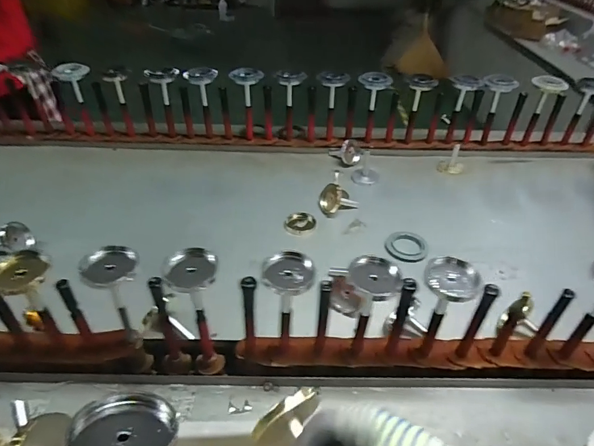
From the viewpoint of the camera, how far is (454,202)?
0.92 metres

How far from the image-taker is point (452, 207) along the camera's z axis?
91.0 cm

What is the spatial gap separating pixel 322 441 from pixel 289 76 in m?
0.83

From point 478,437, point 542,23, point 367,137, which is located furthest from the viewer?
point 542,23

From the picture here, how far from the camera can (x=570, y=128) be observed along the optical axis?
39.78 inches

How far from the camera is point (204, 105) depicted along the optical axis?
1.01 meters

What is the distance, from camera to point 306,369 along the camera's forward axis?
0.57 meters

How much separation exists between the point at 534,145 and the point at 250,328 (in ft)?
2.95

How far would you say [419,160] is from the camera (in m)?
1.04

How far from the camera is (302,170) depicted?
932mm

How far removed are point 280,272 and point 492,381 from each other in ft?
1.17

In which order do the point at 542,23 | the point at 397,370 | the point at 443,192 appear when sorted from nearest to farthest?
the point at 397,370 < the point at 443,192 < the point at 542,23

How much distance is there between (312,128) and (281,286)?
65.9 cm

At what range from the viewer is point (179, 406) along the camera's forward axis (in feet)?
1.78

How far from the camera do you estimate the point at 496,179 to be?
97.9 centimetres

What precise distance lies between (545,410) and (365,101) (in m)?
0.73

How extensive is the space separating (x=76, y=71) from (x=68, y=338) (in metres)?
0.69

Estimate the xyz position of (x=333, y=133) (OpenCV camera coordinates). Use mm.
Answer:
(94, -233, 1055)

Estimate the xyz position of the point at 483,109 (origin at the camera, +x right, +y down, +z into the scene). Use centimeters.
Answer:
(46.0, -27.9, 100.0)

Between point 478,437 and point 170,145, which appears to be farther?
point 170,145

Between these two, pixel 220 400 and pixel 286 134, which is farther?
pixel 286 134

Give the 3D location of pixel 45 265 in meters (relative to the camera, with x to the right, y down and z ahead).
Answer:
(-0.304, 0.051, 0.494)

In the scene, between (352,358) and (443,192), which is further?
(443,192)
